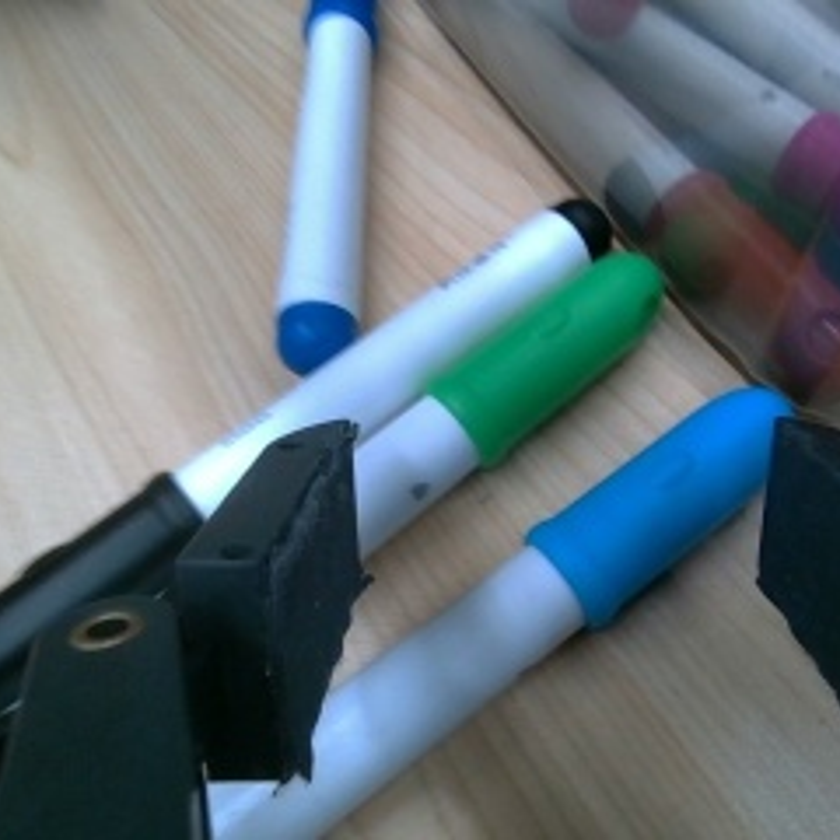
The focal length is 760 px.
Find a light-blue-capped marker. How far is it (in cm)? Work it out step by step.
Position in the image: (603, 551)
Edge pixels: (477, 588), (538, 664)
Span in the image = √((538 - 477)² + (664 - 588)²) = 97 px
Physical span ≈ 1.4 cm
Depth = focal length × physical span / span in the image = 760 × 1.4 / 97 = 11.0 cm
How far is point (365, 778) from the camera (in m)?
0.102
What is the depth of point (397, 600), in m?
0.122
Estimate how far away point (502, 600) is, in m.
0.109
